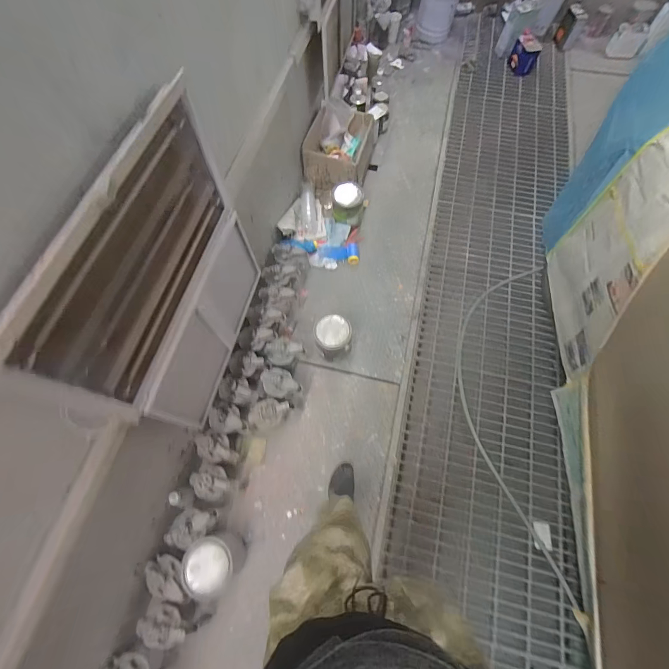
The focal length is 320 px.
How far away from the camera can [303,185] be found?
1.763 meters

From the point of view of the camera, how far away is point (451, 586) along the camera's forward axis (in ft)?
3.903

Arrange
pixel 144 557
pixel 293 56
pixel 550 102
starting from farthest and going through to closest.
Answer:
1. pixel 550 102
2. pixel 293 56
3. pixel 144 557

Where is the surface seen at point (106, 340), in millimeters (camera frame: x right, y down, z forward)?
(-457, 13, 648)

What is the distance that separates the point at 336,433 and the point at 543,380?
100.0 centimetres

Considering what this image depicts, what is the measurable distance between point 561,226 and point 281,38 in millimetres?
1436

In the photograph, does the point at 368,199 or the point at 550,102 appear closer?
the point at 368,199

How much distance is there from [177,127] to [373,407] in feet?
3.818

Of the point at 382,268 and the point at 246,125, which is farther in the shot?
the point at 382,268

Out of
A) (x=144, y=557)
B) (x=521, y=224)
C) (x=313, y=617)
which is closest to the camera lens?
(x=313, y=617)

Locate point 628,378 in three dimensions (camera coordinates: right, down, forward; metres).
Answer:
(0.844, 0.127, 0.925)

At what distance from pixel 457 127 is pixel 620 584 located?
7.515 feet

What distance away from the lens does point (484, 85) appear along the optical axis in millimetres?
2139

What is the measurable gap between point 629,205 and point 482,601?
4.763ft

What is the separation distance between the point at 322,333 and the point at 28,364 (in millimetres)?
917

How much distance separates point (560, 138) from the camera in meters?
2.011

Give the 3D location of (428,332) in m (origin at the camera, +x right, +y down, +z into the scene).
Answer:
(0.509, -0.012, 1.751)

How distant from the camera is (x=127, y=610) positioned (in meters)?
0.993

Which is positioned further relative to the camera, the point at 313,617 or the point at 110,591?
the point at 110,591

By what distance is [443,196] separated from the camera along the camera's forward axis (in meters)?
1.869

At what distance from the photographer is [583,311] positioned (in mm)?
1208

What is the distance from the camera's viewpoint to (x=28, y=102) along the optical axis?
1.612 ft

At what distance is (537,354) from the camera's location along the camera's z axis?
1559 millimetres
